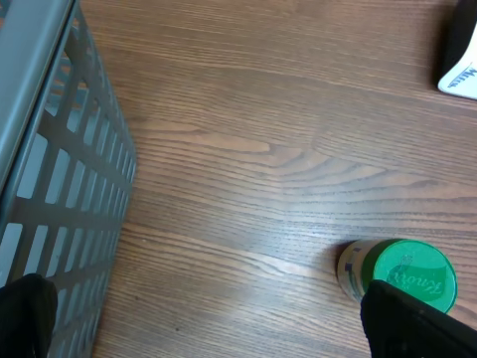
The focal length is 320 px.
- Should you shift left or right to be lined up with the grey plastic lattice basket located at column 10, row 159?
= left
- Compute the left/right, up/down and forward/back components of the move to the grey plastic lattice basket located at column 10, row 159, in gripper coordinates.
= 5.0 cm left, 4.0 cm up, 0.8 cm forward
